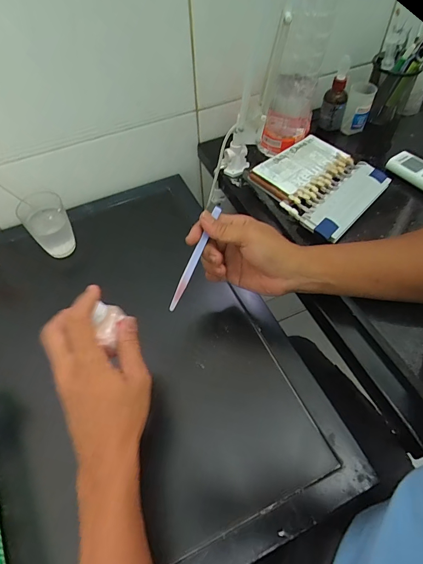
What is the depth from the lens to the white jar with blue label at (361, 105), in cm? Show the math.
Edges: (367, 82), (348, 135)
Actual span parallel to the image plane ≈ 10.7 cm
Apparent span = sqrt((367 - 348)^2 + (135 - 82)^2) = 56 px
Focal length ≈ 350 px
Distance from the camera = focal length * actual span / apparent span = 350 * 10.7 / 56 = 66.9 cm
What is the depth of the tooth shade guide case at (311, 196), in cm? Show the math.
Edges: (257, 165), (340, 238)
Actual span parallel to the image plane ≈ 17.6 cm
Apparent span = sqrt((340 - 257)^2 + (238 - 165)^2) = 111 px
Distance from the camera = focal length * actual span / apparent span = 350 * 17.6 / 111 = 55.5 cm
